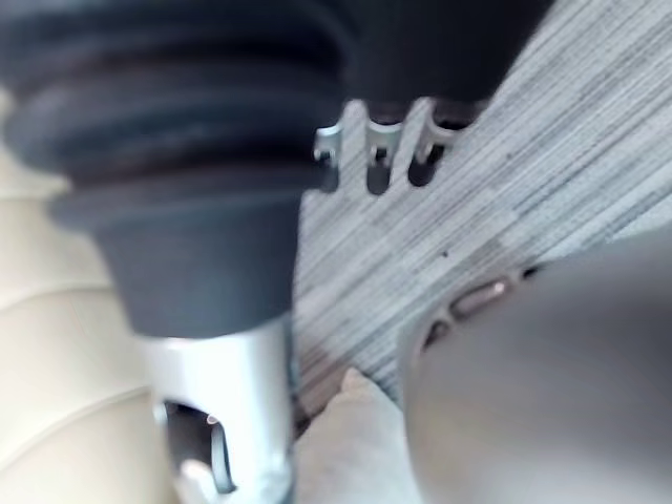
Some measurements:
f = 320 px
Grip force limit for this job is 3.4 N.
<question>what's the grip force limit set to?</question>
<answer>The grip force limit is 3.4 N.</answer>
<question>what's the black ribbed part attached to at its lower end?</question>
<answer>It sits on a shiny silver metal piece with an opening in it.</answer>
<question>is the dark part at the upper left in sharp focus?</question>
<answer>No, it looks soft and blurry.</answer>
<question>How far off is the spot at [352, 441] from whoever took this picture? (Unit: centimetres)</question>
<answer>~44 cm.</answer>
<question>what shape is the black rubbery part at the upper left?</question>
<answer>It's roughly round with stacked ridges, like a bellows, tapering towards the metal end.</answer>
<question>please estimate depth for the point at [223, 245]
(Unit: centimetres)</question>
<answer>~6 cm.</answer>
